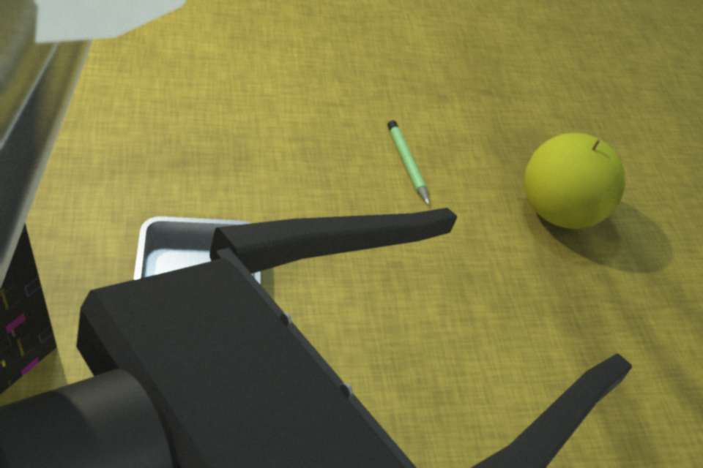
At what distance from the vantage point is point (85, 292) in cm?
51.1

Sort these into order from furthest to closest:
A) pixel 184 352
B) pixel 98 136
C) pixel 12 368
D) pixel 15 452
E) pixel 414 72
pixel 414 72
pixel 98 136
pixel 12 368
pixel 184 352
pixel 15 452

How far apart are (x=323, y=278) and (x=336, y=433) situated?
0.347m

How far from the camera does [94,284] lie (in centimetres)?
51.6

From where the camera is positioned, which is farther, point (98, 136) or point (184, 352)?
point (98, 136)

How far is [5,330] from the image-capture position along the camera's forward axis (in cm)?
42.0

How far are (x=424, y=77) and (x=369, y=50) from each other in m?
0.063

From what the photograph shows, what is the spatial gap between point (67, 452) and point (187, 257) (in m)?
0.373

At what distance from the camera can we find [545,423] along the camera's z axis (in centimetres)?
24.8

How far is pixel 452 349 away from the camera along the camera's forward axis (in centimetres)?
53.6

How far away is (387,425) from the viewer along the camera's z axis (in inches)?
19.24

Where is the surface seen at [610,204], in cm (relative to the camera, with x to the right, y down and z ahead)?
(21.0, -2.4, 59.2)

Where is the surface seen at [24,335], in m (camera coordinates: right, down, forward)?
(-0.197, 0.061, 0.440)

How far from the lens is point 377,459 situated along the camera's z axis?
0.678 ft

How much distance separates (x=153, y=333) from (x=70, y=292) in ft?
1.049

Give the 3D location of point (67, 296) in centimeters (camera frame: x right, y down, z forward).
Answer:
(-19.8, 4.3, 50.6)

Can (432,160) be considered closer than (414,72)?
Yes

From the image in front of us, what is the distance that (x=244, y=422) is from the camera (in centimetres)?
20.4

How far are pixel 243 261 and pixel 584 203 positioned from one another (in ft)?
1.257

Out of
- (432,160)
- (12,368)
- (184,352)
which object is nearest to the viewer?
(184,352)

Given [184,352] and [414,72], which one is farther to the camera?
[414,72]

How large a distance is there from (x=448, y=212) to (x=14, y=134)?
0.763 feet

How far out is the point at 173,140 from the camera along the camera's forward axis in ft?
2.026
